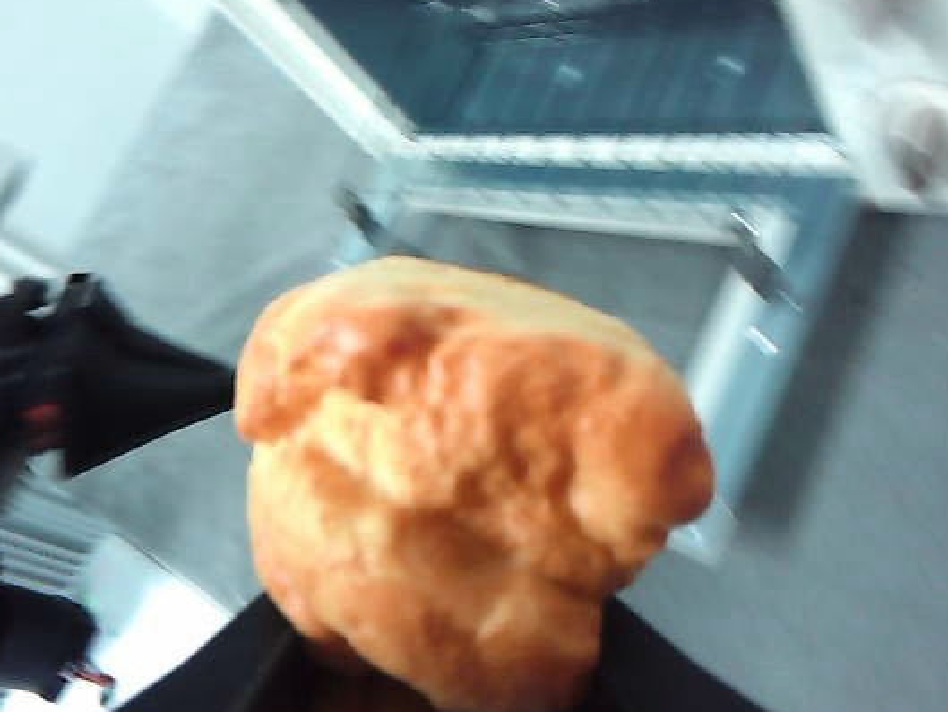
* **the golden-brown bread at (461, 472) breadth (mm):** 48
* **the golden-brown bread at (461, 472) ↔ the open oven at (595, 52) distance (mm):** 459
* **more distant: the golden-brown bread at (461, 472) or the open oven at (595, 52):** open oven
